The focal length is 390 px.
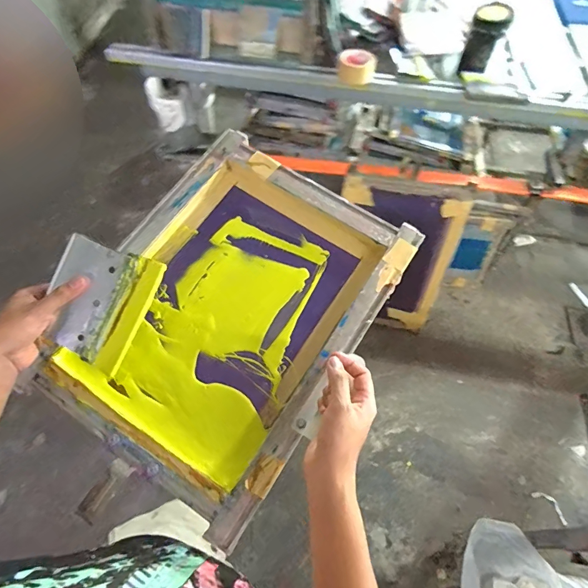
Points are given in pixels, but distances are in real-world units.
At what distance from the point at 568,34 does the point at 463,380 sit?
1.363 meters

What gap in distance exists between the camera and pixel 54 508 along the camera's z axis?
1438 millimetres

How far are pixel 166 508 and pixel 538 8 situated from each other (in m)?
2.112

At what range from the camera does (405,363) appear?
1.640 meters

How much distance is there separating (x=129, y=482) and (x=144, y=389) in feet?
3.359

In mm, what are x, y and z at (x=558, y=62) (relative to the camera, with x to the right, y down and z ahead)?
(897, -782, 1336)

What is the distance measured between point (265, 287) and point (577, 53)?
1544 millimetres

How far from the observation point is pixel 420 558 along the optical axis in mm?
1282

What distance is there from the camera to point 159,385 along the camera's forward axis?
556mm

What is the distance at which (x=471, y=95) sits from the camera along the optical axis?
114.5cm

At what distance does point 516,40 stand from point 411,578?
1.860 m

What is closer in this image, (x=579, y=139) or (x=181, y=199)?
(x=181, y=199)

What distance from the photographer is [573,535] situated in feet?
2.726

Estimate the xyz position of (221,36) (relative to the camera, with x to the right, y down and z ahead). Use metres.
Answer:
(-0.227, -0.807, 1.257)

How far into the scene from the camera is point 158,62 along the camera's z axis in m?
1.275

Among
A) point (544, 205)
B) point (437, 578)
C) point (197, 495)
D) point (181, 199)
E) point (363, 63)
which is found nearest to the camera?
point (197, 495)

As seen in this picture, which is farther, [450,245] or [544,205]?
[544,205]

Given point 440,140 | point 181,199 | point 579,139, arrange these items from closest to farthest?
point 181,199, point 579,139, point 440,140

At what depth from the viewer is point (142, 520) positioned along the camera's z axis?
2.183 ft

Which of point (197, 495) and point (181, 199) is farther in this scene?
point (181, 199)

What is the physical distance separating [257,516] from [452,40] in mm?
1718

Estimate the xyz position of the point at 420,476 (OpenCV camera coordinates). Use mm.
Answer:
(452, 649, 1384)

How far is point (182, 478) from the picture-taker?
1.577ft
